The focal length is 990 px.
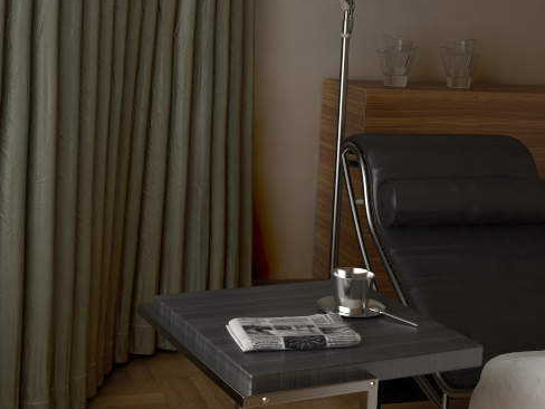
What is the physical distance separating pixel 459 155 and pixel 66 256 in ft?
3.89

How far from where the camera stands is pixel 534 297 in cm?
276

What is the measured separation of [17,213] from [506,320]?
4.24 feet

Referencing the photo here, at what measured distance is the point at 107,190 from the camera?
9.64 feet

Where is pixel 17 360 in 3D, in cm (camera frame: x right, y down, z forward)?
(-64, 39, 258)

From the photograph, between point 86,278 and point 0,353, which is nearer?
point 0,353

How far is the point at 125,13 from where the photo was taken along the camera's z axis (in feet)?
9.33

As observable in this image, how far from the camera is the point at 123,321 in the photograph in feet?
10.6

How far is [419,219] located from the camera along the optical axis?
2790 mm

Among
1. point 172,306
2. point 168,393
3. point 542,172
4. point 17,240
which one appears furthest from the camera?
point 542,172

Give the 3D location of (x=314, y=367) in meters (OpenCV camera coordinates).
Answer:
(0.08, 0.29, 1.88)

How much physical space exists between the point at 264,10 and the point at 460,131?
874 mm

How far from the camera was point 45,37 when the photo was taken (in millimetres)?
2492

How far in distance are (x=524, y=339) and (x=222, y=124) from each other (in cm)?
128

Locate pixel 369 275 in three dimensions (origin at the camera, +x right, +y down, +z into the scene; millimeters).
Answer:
(212, 152, 2235)

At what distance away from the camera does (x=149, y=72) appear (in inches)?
121

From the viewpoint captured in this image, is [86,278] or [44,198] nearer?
[44,198]

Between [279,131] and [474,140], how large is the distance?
1006mm

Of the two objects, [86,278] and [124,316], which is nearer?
[86,278]

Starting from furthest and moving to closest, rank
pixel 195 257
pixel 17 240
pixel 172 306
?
pixel 195 257 → pixel 17 240 → pixel 172 306

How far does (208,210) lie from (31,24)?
111 cm

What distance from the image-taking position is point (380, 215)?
284 centimetres

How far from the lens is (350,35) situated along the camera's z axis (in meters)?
3.13
